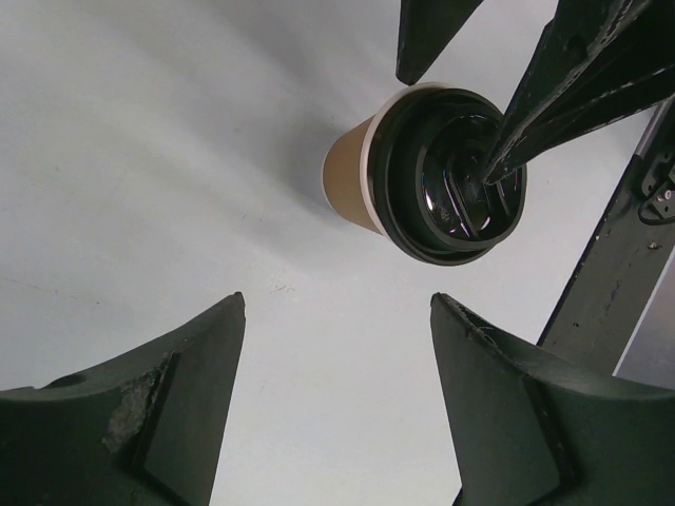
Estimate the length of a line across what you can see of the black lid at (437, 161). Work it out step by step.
Physical size ≈ 8.9 cm
Opposite edges: (408, 94), (479, 255)
Size in pixels = √((479 - 408)² + (255 - 94)²) = 176 px
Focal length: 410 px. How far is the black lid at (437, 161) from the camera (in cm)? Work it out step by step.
Depth = focal length × physical size / size in pixels = 410 × 8.9 / 176 = 20.7 cm
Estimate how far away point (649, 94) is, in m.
0.156
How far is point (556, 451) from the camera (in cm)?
6.5
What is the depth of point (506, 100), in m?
0.344
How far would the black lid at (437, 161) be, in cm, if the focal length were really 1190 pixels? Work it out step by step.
Depth = focal length × physical size / size in pixels = 1190 × 8.9 / 176 = 60.2 cm
